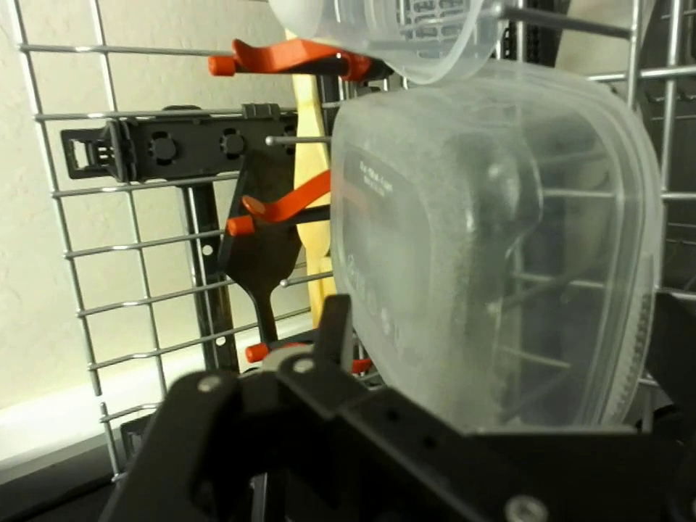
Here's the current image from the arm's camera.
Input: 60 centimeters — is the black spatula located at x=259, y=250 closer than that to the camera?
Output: Yes.
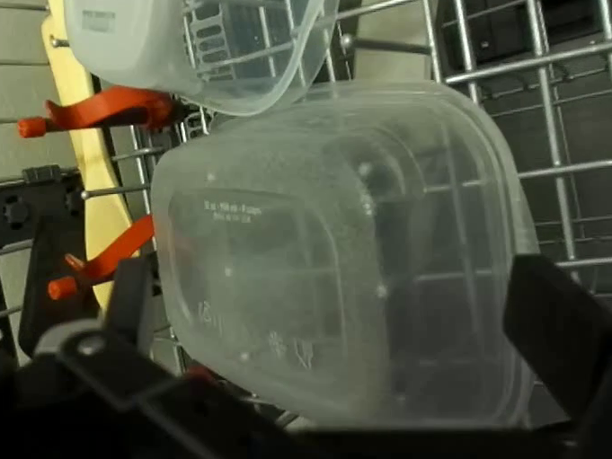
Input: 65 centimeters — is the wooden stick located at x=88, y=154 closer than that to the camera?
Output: Yes.
